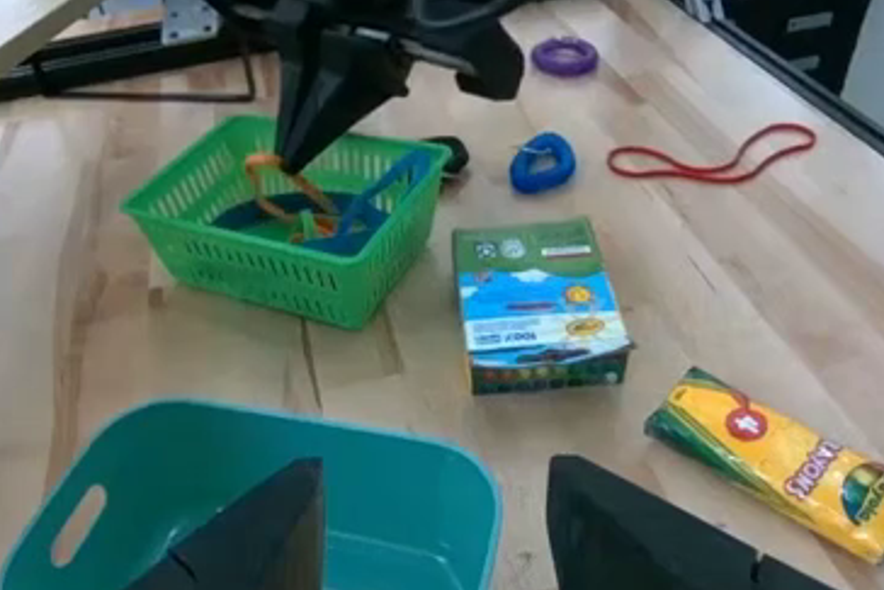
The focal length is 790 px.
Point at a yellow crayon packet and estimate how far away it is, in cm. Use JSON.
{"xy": [824, 484], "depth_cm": 28.9}
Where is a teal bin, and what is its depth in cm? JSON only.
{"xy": [180, 452], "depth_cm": 31.0}
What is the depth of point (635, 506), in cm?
8.7
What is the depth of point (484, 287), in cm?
38.2
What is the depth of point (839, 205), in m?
0.442
